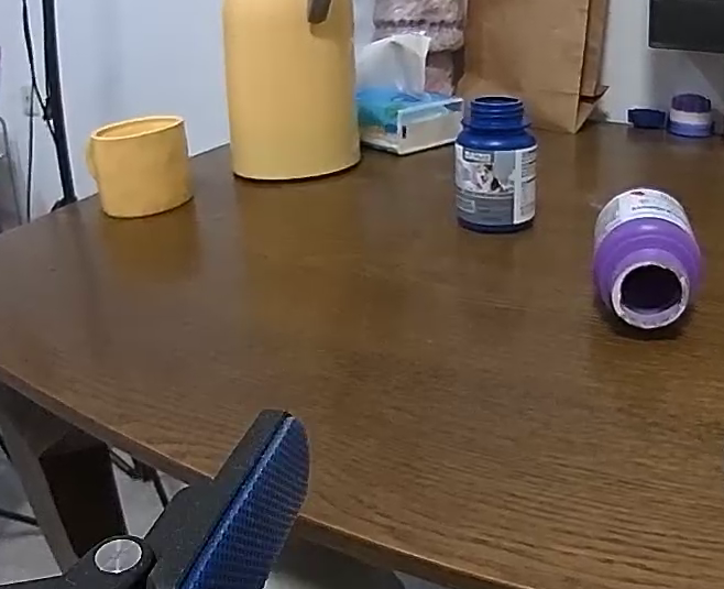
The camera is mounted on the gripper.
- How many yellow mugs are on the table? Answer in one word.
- One
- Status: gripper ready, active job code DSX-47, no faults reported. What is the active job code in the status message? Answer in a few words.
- DSX-47
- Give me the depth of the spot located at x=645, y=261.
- 13.1 inches or so.
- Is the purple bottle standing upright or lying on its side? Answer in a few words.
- Lying on its side
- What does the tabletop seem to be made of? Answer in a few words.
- Wood, or a wood-look finish
